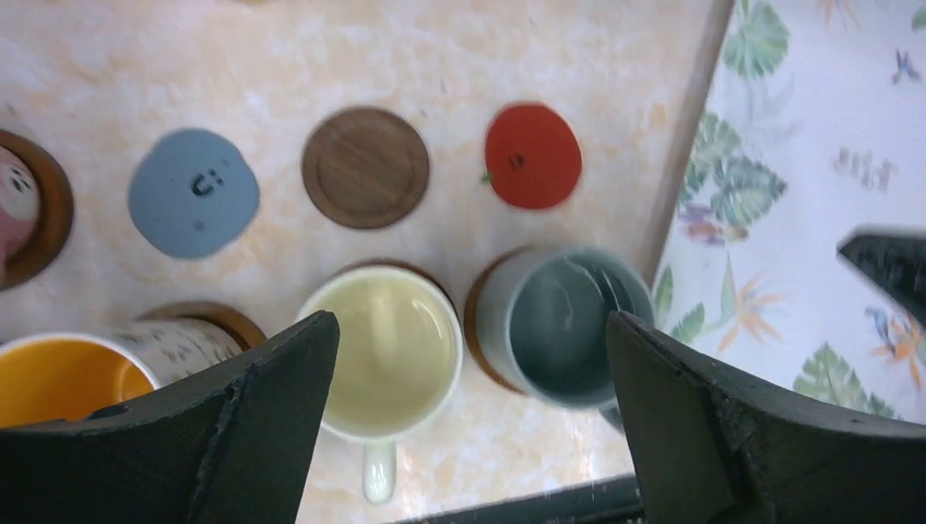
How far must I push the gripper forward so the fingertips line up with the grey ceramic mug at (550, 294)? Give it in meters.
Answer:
The axial distance from the jaws to the grey ceramic mug at (550, 294) is 0.120 meters.
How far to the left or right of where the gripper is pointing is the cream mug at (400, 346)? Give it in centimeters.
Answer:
The left/right gap between the gripper fingers and the cream mug at (400, 346) measures 4.2 centimeters left.
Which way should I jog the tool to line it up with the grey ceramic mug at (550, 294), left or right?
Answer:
The side of the gripper that the grey ceramic mug at (550, 294) is on is the right.
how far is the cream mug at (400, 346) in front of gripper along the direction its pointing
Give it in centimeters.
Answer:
The approach-axis offset between the TCP and the cream mug at (400, 346) is 6.0 centimeters.
